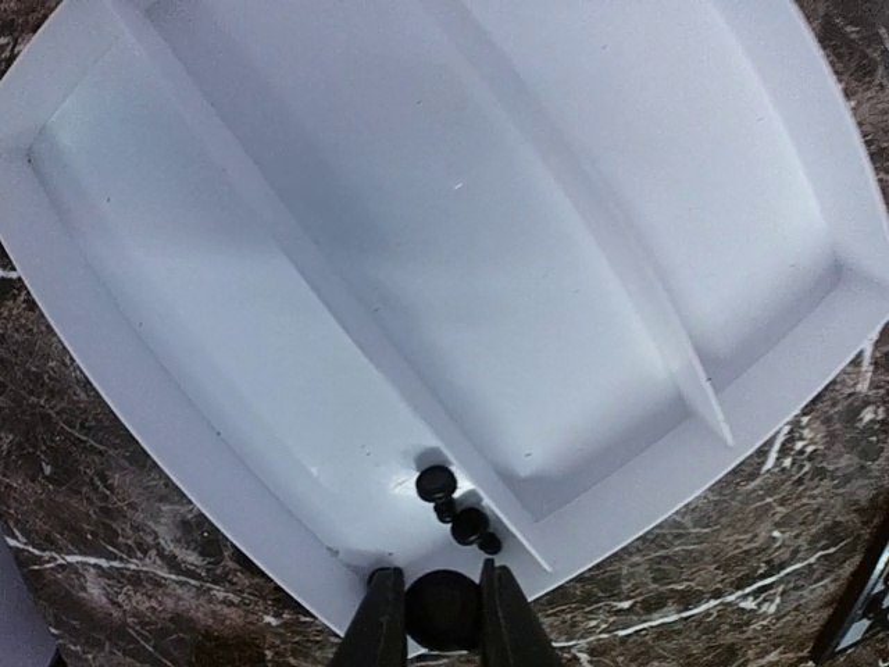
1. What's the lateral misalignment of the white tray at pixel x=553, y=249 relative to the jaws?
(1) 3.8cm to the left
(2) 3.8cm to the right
(2)
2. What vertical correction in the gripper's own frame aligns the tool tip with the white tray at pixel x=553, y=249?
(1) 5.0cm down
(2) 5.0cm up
(2)
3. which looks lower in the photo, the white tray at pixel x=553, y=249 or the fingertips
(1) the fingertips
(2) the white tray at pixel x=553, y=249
(1)
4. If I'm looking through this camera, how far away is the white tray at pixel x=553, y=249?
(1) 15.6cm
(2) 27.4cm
(1)
